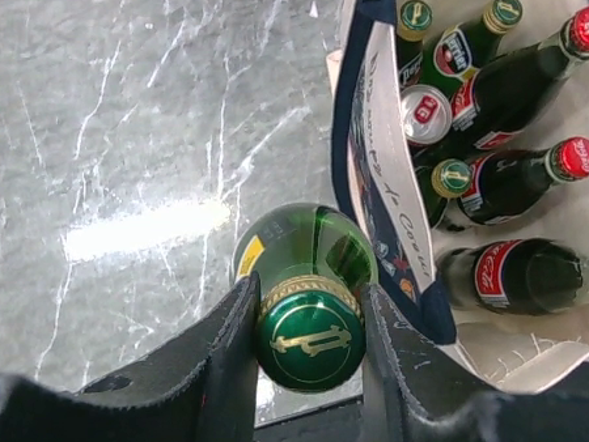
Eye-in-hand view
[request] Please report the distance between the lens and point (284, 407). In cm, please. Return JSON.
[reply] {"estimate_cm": 4.0}
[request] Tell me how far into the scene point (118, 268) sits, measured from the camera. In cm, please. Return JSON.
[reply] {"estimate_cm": 52.8}
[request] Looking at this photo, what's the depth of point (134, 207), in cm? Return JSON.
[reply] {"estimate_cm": 53.6}
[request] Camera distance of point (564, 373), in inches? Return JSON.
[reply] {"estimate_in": 11.5}
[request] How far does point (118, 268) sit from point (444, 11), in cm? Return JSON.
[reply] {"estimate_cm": 39.5}
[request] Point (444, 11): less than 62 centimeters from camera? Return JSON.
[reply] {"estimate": true}
